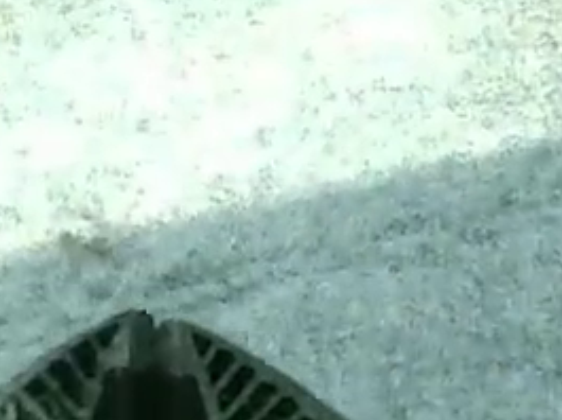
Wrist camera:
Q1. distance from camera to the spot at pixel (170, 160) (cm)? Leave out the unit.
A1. 23.5

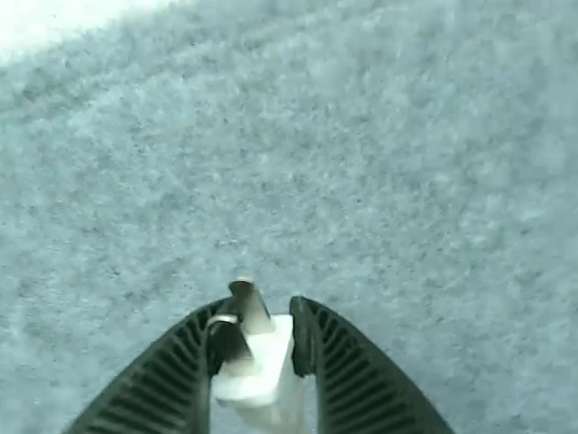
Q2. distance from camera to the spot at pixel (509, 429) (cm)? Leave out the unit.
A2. 20.5

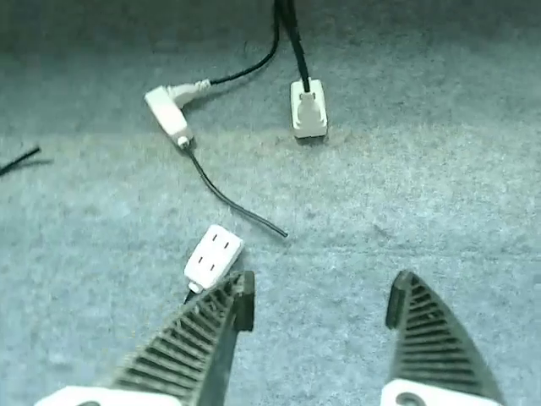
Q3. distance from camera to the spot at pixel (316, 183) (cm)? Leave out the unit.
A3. 33.8

